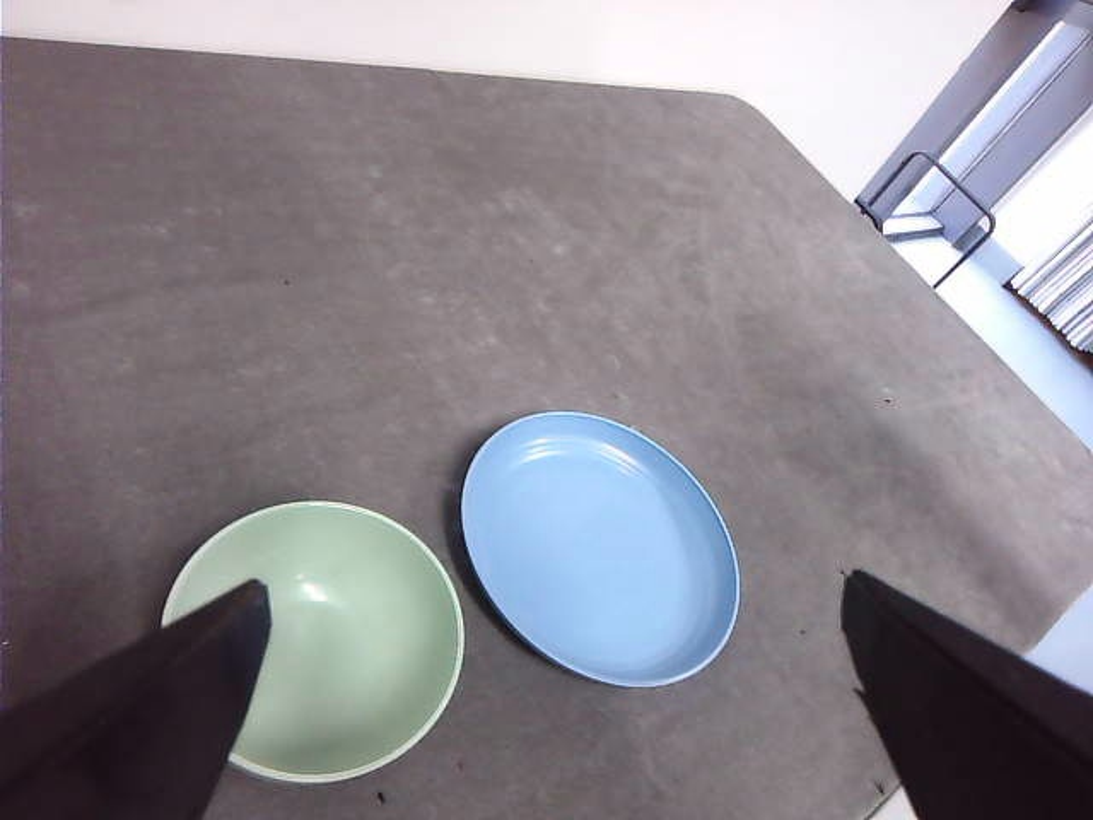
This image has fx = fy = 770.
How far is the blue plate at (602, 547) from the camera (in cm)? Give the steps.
Physical span: about 20.0 cm
Edges: (490, 439), (711, 660)
Span in the image = sqrt((711 - 490)^2 + (660 - 439)^2) = 313 px
Distance = focal length * physical span / span in the image = 770 * 20.0 / 313 = 49.2 cm
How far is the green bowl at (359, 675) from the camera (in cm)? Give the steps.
Physical span: about 13.4 cm
Edges: (262, 510), (385, 762)
Span in the image = sqrt((385 - 262)^2 + (762 - 510)^2) = 280 px
Distance = focal length * physical span / span in the image = 770 * 13.4 / 280 = 36.9 cm
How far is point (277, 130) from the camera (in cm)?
67.9
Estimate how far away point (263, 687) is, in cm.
38.6
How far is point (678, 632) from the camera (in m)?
0.50
